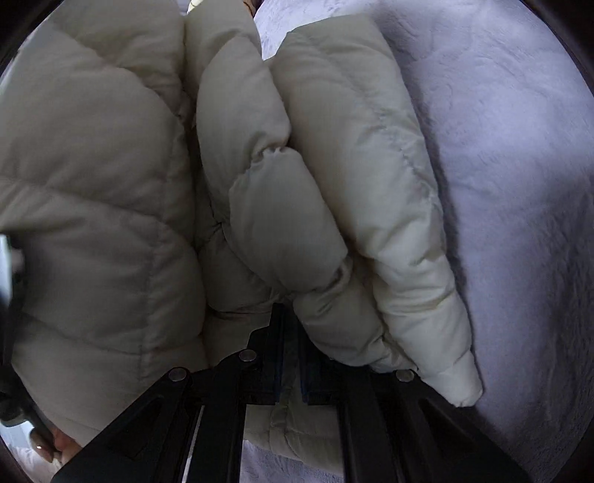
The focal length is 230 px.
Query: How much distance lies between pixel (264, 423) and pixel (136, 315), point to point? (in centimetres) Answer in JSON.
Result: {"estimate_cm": 8.5}
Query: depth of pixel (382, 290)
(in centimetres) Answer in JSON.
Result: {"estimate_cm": 7.3}
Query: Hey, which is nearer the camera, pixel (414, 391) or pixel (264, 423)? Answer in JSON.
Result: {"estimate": "pixel (414, 391)"}
